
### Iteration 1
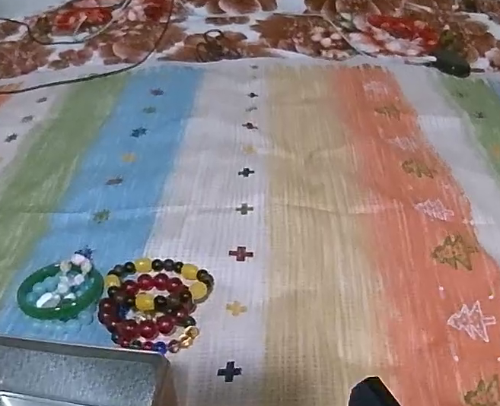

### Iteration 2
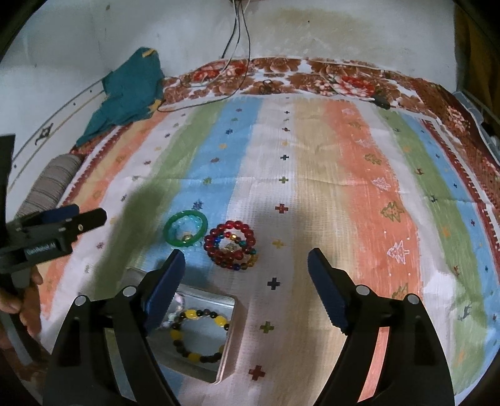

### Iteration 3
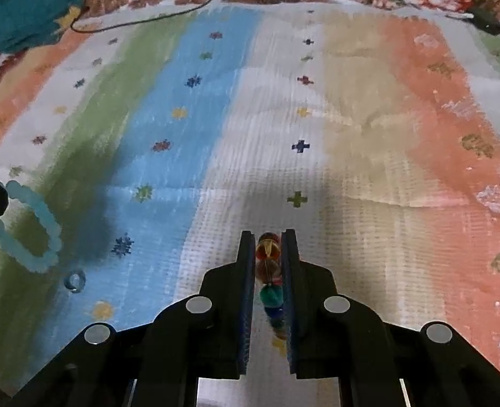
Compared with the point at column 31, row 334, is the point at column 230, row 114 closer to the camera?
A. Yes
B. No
B

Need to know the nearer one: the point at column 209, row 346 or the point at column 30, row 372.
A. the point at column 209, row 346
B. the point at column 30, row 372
A

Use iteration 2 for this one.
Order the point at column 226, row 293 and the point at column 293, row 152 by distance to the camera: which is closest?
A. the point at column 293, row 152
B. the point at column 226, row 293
B

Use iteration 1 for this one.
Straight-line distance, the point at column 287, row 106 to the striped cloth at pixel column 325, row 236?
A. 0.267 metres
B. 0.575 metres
A

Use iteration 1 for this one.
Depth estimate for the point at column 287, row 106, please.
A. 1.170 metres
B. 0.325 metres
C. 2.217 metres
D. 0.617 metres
D

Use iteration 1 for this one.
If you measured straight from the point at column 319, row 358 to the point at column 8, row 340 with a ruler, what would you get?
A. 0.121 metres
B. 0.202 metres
B

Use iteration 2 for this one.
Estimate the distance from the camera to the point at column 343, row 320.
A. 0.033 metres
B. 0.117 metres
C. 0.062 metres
C

